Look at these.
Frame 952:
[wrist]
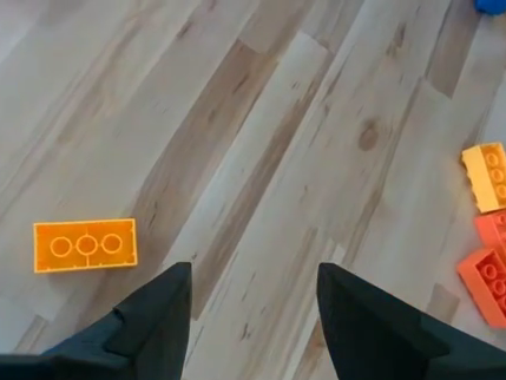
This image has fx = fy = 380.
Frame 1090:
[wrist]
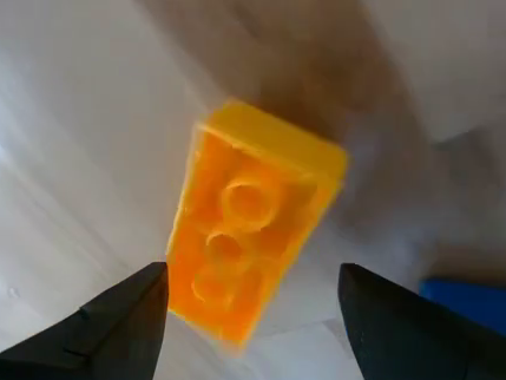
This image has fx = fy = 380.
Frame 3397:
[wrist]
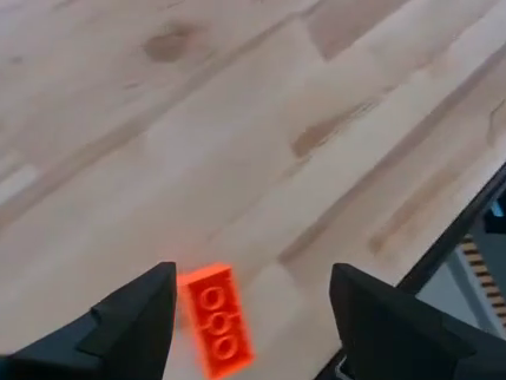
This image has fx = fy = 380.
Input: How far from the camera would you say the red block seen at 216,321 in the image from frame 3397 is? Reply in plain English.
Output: I'd estimate 22.7 centimeters.
